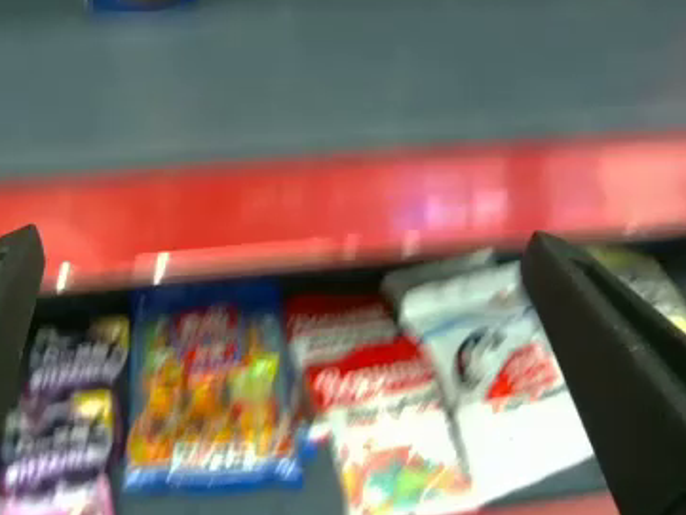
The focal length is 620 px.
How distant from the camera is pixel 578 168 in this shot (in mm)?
275

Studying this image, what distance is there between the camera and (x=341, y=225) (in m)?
0.26

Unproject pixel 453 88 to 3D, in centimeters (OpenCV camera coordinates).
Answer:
(4.7, -7.4, 29.0)

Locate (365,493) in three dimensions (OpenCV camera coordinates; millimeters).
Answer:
(19, 212, 564)

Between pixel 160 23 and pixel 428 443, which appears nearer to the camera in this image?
pixel 160 23

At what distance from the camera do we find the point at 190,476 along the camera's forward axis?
53.7cm

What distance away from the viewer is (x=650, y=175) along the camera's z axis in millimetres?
285

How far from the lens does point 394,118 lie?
0.874ft

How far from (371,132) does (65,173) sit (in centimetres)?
12.1

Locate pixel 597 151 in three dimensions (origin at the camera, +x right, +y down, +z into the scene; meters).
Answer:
(0.101, -0.043, 0.274)

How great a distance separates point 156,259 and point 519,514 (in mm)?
485

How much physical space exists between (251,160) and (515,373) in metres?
0.48

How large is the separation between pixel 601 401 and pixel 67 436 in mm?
561

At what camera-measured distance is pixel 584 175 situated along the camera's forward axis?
0.908 ft

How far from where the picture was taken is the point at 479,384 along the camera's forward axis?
2.059ft

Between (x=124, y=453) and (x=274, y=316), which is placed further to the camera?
(x=274, y=316)

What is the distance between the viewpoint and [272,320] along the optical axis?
0.67 m

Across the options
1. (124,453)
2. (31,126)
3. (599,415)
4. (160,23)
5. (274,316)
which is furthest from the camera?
(274,316)

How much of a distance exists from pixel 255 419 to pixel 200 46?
0.38m

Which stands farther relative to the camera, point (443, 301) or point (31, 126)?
point (443, 301)

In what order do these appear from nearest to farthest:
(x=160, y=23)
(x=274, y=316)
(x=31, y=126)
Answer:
(x=31, y=126), (x=160, y=23), (x=274, y=316)

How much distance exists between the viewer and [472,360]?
25.21 inches

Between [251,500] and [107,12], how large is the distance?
1.376ft
